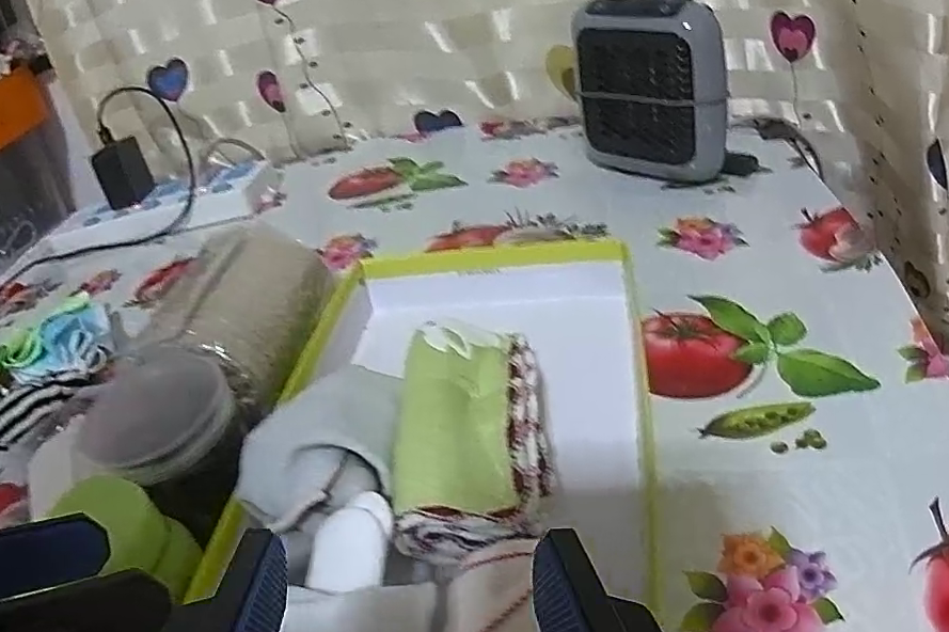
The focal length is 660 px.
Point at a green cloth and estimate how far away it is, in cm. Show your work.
Pixel: (452, 438)
Opposite edges: (399, 423), (507, 423)
Span in the image = 507 − 399 = 108 px
Actual span ≈ 3.9 cm
Depth = focal length × actual span / span in the image = 660 × 3.9 / 108 = 23.8 cm
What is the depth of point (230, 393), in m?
0.27
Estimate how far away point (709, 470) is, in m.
0.24
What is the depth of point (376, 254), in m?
0.44
